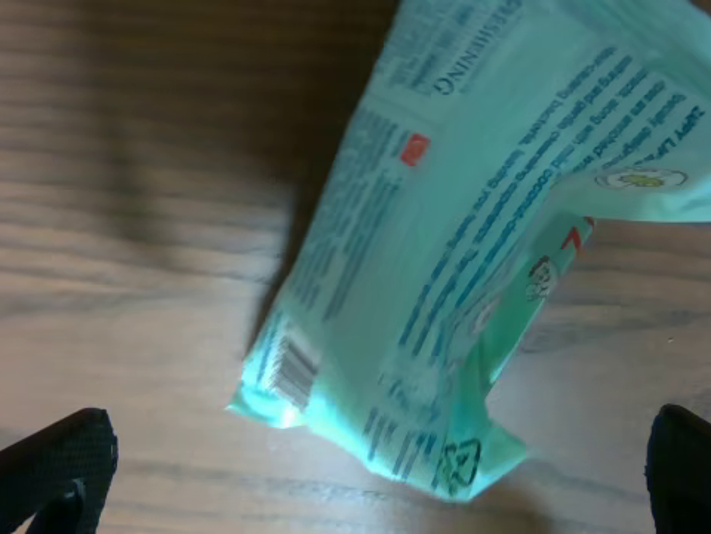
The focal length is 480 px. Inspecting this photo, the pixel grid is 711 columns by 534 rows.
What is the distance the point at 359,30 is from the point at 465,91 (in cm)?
4.2

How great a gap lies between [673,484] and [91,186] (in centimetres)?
13.9

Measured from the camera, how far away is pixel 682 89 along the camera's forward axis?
0.242 ft

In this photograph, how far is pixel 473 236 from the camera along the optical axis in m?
0.078

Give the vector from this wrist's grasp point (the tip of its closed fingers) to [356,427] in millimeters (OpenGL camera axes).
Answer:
(4, 2, -2)

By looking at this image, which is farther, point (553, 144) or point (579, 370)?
point (579, 370)

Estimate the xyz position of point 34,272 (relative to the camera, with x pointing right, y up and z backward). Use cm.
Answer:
(-9.1, -0.1, -13.2)

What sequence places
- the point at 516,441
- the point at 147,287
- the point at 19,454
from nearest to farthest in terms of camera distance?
the point at 19,454
the point at 516,441
the point at 147,287

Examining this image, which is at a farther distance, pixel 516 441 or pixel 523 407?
pixel 523 407

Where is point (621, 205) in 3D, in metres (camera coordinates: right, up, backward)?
(0.045, 0.011, -0.084)

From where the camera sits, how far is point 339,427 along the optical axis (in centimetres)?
10.1

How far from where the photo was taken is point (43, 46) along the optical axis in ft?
0.362

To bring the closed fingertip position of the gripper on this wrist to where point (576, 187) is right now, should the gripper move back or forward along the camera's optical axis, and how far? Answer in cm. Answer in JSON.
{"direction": "back", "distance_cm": 1.7}

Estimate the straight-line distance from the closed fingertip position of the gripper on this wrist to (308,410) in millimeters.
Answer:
11

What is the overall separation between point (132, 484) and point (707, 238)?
0.628ft

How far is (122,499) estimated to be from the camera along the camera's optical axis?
0.165m

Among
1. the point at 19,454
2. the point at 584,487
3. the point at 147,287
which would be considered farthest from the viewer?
the point at 584,487

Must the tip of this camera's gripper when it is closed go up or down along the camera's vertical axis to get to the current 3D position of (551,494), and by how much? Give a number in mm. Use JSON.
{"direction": "down", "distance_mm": 42}

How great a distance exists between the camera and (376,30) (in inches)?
4.29

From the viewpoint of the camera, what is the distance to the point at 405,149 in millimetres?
85

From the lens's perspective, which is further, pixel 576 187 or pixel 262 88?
pixel 262 88

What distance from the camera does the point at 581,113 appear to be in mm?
74

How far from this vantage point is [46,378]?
0.480 ft

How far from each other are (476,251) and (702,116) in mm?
38

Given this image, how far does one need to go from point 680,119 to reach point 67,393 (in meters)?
0.171

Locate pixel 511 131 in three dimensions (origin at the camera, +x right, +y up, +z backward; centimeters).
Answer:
(2.4, 2.1, -7.6)

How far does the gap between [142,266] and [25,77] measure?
0.054 meters
